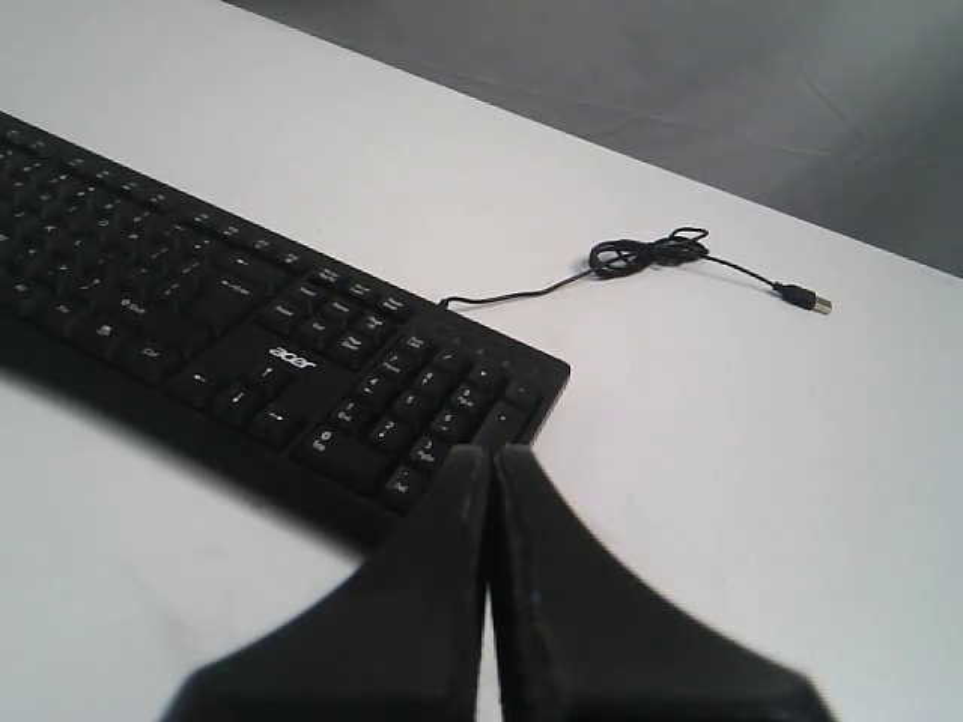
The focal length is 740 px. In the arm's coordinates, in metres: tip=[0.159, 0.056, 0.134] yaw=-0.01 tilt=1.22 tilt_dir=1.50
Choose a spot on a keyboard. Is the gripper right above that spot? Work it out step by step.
Keyboard: pixel (226, 315)
Spot straight below the gripper: below the image
Gap right in the image ~ -0.093 m
Gap up in the image ~ 0.199 m
Image right, in the arm's axes = (cos(yaw), sin(yaw)) = (cos(-0.01), sin(-0.01)) = (1.000, -0.010)
Image up, in the arm's axes = (-sin(yaw), cos(yaw)) = (0.010, 1.000)
Move = gap right * image right + gap up * image up = -0.093 * (1.000, -0.010) + 0.199 * (0.010, 1.000) = (-0.091, 0.200) m
New position = tip + move = (0.159, 0.056) + (-0.091, 0.200) = (0.068, 0.256) m
Distance to move = sqrt((-0.091)**2 + 0.200**2) = 0.220 m
Lined up (within 0.02 m)? 0.220 >= 0.02, so no
